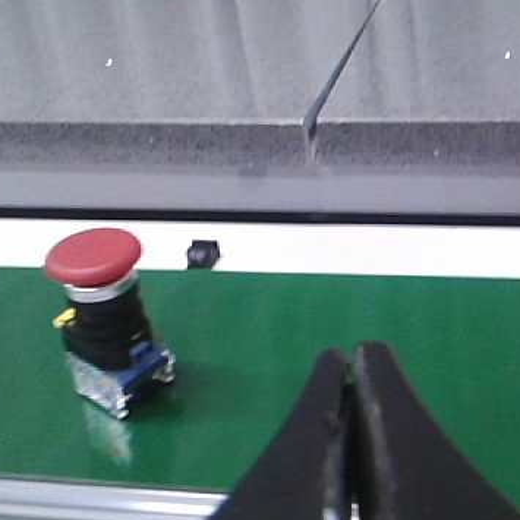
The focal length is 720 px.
**Question:** Is the 50mm opening of the gripper too small for the red button? Reply YES or NO.
**Answer:** NO

**Question:** Move the red button, not the camera: which way, horizontally, gets it centred in the image?
**Answer:** right

